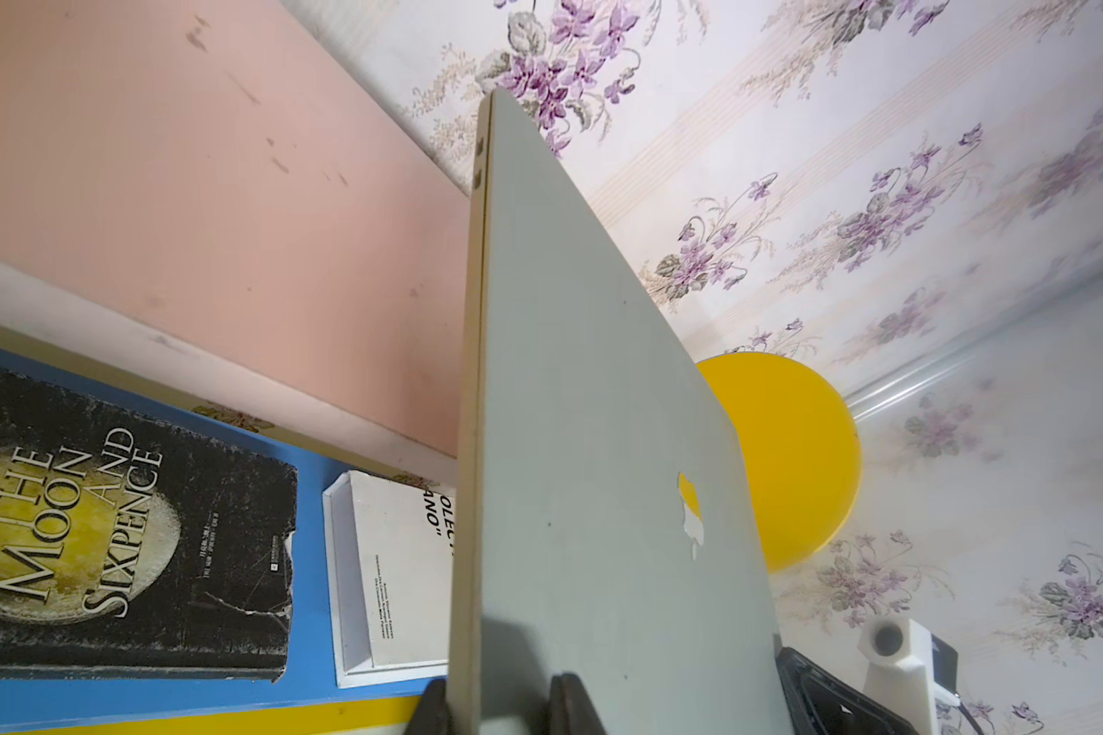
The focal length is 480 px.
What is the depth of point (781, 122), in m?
0.378
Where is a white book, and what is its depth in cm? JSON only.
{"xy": [388, 525], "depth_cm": 42.5}
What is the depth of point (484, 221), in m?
0.120
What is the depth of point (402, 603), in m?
0.390
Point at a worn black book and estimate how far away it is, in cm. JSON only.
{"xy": [53, 533], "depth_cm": 26.0}
